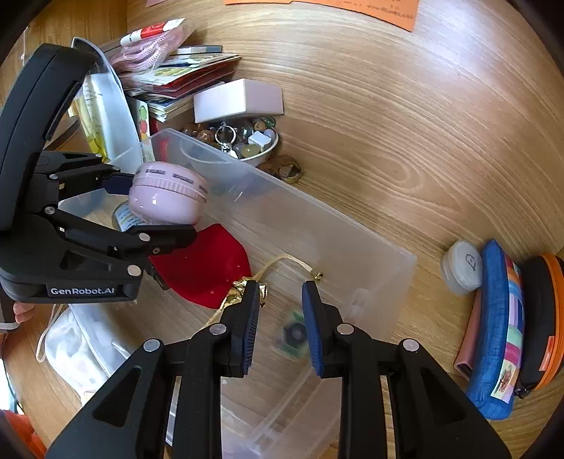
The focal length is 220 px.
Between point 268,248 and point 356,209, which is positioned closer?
point 268,248

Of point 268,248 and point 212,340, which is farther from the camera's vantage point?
point 268,248

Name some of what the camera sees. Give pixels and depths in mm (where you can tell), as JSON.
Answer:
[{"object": "red pouch", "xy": [204, 272], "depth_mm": 154}, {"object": "orange-black case", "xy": [543, 318]}, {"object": "white drawstring bag", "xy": [78, 343]}, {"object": "white puck", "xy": [462, 268], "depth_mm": 180}, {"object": "blue case", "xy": [501, 332]}]

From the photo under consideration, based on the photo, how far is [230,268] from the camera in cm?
16.3

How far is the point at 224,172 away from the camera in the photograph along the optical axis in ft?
0.60

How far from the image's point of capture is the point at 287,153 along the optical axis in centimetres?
26.4

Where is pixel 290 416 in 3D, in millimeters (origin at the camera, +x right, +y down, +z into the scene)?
(9, 134, 120)

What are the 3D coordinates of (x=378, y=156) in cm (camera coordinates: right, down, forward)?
(10.9, -8.5, 20.9)

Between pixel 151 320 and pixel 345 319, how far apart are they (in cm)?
16.3

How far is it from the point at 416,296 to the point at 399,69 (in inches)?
8.81

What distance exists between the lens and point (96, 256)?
7.2cm

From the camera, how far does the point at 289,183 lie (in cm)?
26.1

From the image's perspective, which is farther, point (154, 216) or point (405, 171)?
point (405, 171)

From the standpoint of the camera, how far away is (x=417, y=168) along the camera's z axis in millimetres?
191

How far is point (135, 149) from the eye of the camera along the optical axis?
169mm

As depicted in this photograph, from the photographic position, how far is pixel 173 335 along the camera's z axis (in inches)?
5.77

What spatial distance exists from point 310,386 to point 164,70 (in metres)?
0.32

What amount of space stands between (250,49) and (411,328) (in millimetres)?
345
